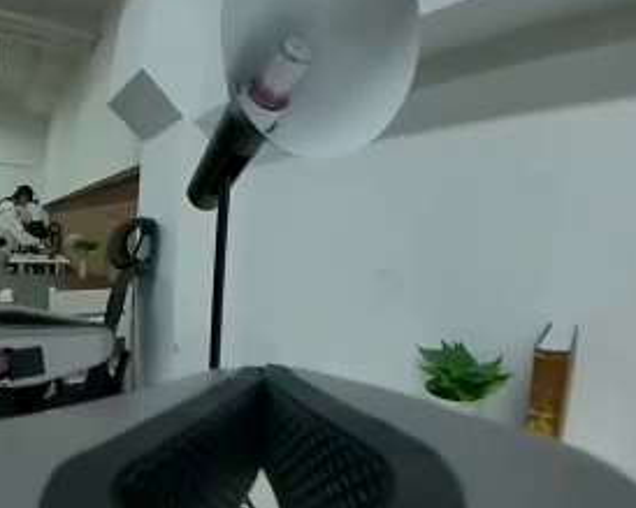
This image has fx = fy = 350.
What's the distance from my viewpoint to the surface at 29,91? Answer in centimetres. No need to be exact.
304 centimetres.
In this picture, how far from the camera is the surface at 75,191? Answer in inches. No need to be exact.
92 inches.
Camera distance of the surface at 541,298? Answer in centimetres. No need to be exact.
56 centimetres.
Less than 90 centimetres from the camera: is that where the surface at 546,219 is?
Yes.
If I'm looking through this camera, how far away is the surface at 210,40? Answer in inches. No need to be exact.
37 inches.
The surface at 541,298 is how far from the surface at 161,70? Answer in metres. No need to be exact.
1.10 metres.
